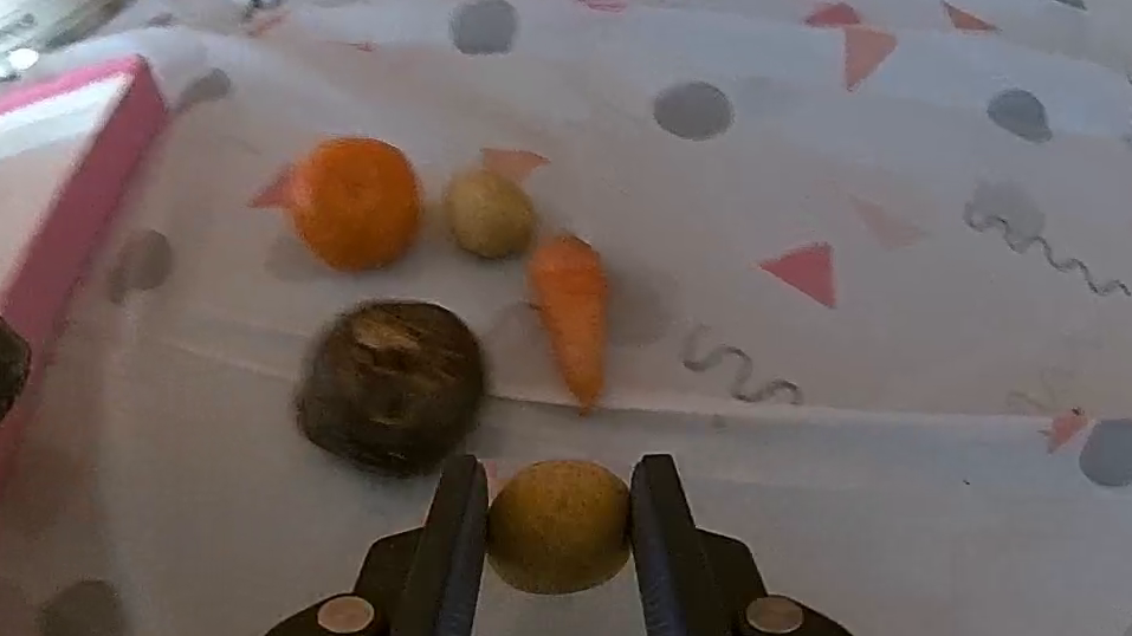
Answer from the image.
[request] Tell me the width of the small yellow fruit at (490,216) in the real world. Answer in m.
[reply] 0.026 m
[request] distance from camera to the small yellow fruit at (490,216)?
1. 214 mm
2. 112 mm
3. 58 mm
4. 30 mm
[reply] 1. 214 mm
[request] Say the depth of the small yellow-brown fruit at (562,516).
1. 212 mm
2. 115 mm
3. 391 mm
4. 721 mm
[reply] 2. 115 mm
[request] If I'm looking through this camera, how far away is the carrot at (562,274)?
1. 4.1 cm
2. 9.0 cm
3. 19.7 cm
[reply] 3. 19.7 cm
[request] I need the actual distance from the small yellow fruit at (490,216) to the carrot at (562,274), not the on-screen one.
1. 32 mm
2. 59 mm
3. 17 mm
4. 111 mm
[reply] 1. 32 mm
